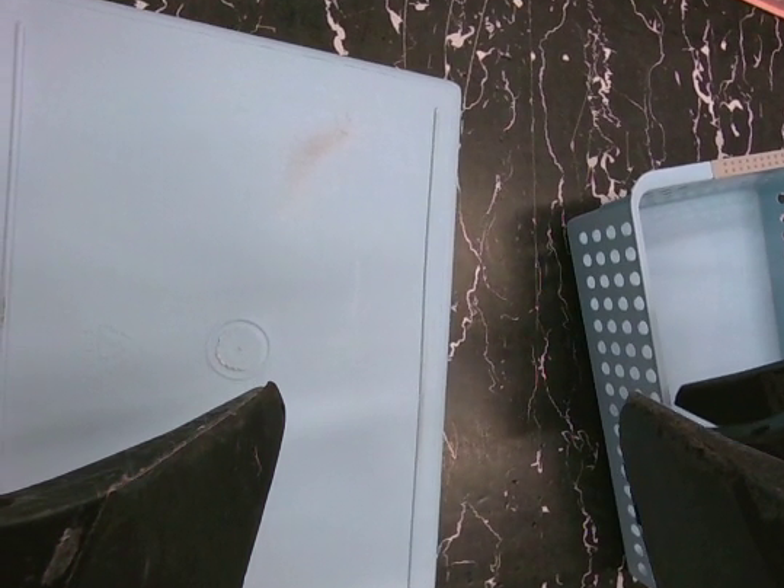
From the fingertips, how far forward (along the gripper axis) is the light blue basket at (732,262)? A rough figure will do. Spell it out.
twenty-six centimetres
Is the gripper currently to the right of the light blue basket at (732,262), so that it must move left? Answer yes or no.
no
